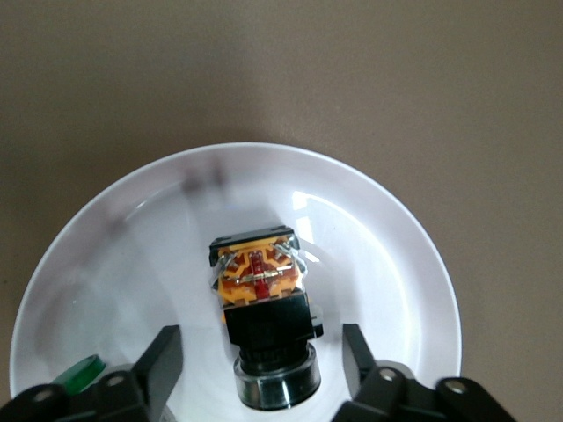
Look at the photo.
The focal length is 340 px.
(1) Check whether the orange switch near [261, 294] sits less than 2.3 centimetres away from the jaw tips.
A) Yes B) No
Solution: B
